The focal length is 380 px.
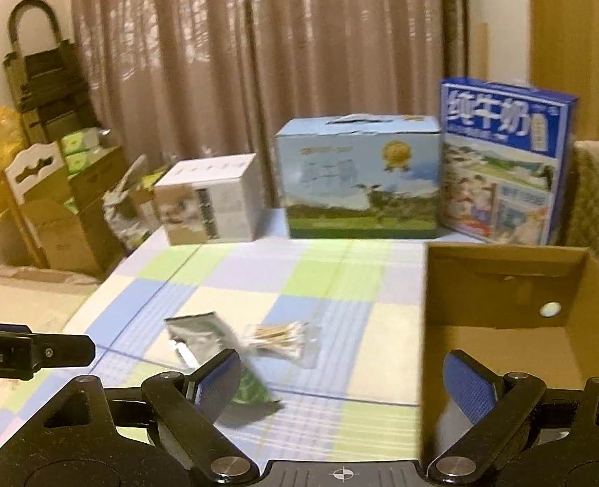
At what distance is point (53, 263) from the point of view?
123.6cm

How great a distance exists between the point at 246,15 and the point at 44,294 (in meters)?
1.269

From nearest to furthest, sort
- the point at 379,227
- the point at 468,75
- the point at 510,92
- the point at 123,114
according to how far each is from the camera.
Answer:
the point at 510,92 < the point at 379,227 < the point at 468,75 < the point at 123,114

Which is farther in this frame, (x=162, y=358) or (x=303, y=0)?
(x=303, y=0)

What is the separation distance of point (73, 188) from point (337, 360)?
107.6 cm

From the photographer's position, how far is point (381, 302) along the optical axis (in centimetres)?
53.2

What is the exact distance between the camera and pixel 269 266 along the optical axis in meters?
0.645

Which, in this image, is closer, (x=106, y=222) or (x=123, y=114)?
(x=106, y=222)

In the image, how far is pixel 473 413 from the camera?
0.091 meters

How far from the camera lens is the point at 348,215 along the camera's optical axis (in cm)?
66.5

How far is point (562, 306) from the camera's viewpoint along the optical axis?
40.7 centimetres

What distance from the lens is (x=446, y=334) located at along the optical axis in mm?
456

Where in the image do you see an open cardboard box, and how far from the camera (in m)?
(513, 319), 0.434 m

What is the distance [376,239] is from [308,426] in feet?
1.261

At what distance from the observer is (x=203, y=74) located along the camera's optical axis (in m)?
1.520

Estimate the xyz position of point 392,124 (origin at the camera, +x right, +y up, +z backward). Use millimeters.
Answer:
(151, 200, -610)

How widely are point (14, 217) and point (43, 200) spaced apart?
24.7cm

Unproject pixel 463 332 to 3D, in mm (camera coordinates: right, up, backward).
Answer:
(209, -114, -453)
